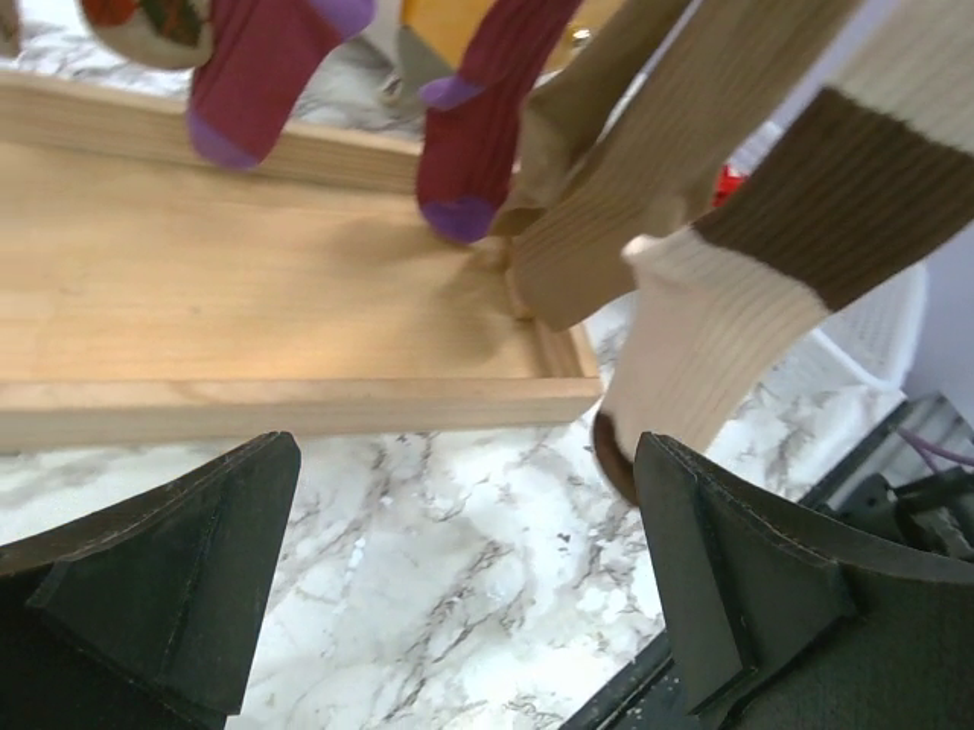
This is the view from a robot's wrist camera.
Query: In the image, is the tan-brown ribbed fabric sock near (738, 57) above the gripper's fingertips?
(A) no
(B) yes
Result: (B)
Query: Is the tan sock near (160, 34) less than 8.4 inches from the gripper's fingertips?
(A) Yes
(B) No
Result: (B)
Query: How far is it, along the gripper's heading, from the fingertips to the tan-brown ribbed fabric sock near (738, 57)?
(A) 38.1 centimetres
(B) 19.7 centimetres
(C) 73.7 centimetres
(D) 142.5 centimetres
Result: (B)
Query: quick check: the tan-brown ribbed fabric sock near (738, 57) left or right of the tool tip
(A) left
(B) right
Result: (B)
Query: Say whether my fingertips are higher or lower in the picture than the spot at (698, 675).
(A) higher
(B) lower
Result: (A)
